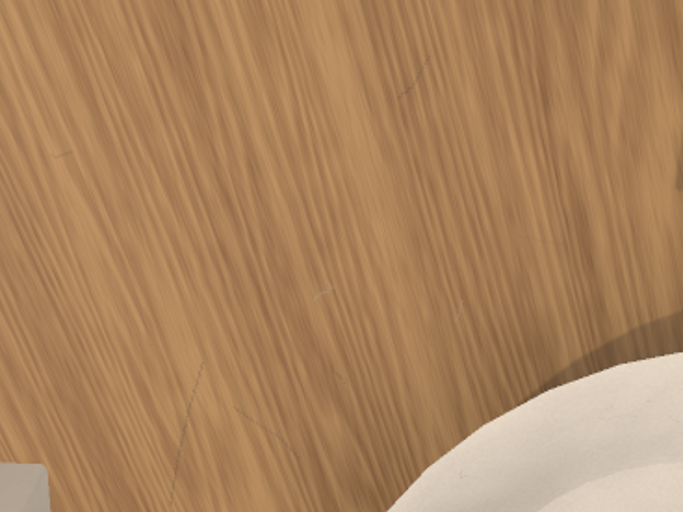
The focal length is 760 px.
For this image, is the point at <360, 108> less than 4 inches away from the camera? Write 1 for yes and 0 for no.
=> 0
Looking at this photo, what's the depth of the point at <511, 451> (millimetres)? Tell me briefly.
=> The point at <511, 451> is at a depth of 175 millimetres.
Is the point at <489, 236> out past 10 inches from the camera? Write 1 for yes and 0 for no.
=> 0
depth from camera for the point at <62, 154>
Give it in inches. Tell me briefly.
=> Along the camera's viewing axis, the point at <62, 154> is 6.5 inches out.
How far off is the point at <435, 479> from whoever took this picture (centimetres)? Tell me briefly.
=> In camera coordinates, the point at <435, 479> has a depth of 17.1 centimetres.
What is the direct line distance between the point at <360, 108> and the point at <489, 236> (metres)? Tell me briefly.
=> The point at <360, 108> and the point at <489, 236> are 0.042 metres apart.
